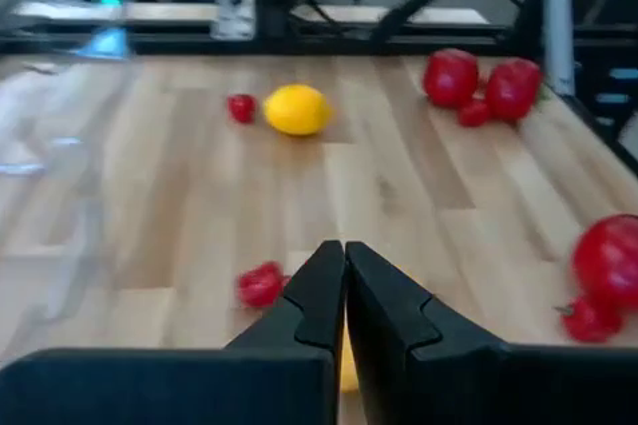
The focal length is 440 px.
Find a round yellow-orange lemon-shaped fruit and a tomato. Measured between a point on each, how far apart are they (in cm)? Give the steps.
Round yellow-orange lemon-shaped fruit: at (297, 110), depth: about 43.2 cm
Tomato: at (627, 257), depth: about 29.1 cm
Difference in the image plane: about 25.9 cm
Depth difference = 43.2 - 29.1 = 14.1 cm
Distance = sqrt(difference in the image plane^2 + depth difference^2) = sqrt(25.9^2 + 14.1^2) = 29.5 cm
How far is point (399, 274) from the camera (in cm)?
8.4
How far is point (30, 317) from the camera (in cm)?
29.4
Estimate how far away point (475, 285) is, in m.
0.331
